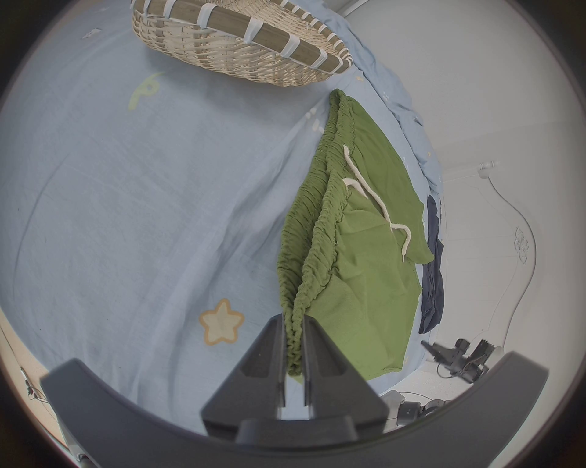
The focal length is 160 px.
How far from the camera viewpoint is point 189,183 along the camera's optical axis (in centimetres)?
10.0

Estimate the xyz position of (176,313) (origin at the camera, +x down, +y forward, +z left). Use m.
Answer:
(0.054, 0.086, 0.080)

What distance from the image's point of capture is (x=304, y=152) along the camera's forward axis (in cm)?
16.6

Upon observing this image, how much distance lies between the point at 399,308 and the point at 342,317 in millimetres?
246

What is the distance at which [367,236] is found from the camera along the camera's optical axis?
0.162m

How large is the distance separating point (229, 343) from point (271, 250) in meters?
0.085

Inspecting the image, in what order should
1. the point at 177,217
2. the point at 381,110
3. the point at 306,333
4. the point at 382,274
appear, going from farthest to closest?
the point at 381,110 > the point at 382,274 > the point at 177,217 > the point at 306,333

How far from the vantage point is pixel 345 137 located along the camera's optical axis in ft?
0.579

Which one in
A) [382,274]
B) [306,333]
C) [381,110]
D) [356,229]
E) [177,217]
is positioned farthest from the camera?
[381,110]

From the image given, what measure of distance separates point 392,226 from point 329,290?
0.177 meters

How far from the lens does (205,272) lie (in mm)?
103

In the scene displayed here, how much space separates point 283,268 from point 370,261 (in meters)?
0.114

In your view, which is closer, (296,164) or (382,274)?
(296,164)

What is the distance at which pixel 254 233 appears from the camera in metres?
0.129

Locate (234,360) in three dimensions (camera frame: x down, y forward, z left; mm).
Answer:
(106, 106, 49)

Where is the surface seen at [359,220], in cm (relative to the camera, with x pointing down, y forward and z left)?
(-1.4, 15.3, -6.7)

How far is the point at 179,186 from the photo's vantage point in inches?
3.80

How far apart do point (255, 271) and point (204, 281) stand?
41mm

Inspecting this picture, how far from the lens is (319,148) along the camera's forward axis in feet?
0.572

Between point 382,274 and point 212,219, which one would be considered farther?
point 382,274

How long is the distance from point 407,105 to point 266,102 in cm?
73.7

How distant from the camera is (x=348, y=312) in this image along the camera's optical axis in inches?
4.47

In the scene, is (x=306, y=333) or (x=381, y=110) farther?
(x=381, y=110)
